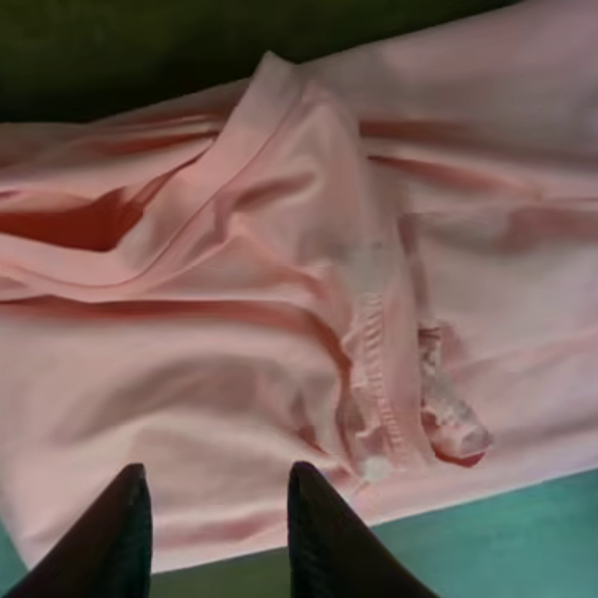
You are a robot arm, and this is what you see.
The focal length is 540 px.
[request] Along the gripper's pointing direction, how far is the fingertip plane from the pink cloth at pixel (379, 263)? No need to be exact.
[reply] 123 millimeters
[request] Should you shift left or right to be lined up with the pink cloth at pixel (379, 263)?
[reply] right
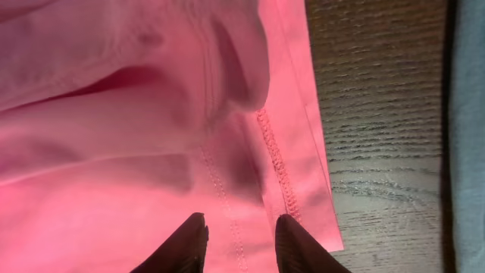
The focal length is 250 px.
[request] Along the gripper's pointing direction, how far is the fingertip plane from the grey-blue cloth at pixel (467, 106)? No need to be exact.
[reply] 16 millimeters
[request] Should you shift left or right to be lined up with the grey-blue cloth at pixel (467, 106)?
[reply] right
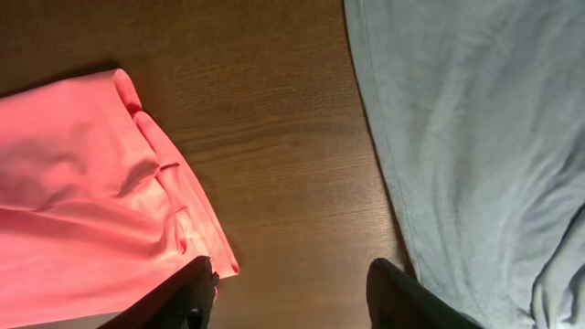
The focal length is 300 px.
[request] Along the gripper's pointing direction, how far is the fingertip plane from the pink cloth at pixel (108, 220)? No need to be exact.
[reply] 126 millimeters
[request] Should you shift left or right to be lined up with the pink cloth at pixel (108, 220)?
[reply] left
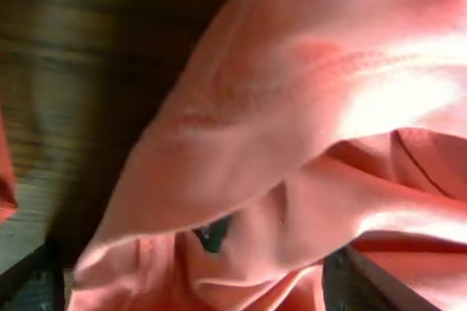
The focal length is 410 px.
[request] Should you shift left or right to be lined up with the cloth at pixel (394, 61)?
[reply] right
